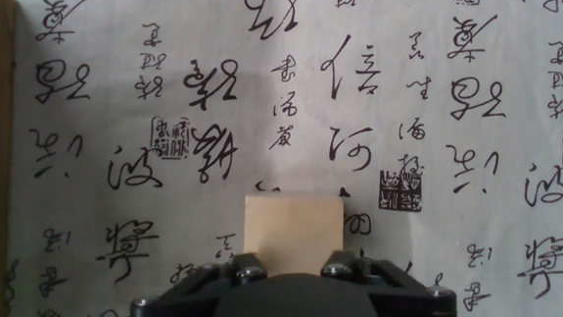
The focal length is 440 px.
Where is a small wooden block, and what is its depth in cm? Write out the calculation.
Location: (293, 220)
Edges: (245, 234), (342, 234)
Apparent size = 342 − 245 = 97 px
Physical size ≈ 5.8 cm
Distance from the camera = focal length × physical size / apparent size = 440 × 5.8 / 97 = 26.3 cm
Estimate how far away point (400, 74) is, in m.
0.328
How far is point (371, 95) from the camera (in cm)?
32.7
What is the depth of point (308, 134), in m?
0.323
